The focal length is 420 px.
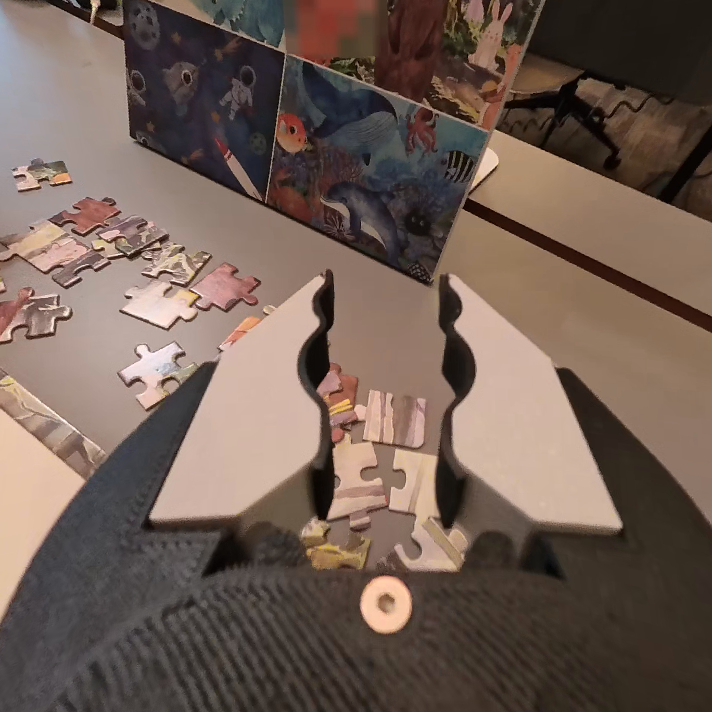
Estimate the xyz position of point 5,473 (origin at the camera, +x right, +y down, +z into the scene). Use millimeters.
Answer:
(-158, 51, 211)

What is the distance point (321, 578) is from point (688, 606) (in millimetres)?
47

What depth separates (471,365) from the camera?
0.093 m

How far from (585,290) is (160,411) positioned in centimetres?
32.8

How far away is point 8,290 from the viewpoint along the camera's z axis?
27.0cm

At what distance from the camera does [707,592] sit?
55 mm

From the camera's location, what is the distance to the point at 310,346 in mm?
101

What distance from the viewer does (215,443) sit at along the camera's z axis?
0.258 feet

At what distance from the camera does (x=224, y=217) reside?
0.327 m

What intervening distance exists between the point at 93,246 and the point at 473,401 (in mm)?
306

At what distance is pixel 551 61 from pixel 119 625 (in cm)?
30.6

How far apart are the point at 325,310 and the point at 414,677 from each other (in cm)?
9.2

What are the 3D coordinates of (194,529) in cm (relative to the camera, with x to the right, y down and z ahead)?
(-2.3, 2.5, 6.7)

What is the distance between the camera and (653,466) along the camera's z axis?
6.9cm

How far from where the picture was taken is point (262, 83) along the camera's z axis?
0.288 metres

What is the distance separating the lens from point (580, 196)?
0.396 meters

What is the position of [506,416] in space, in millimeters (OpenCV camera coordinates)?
(29, 11, 80)
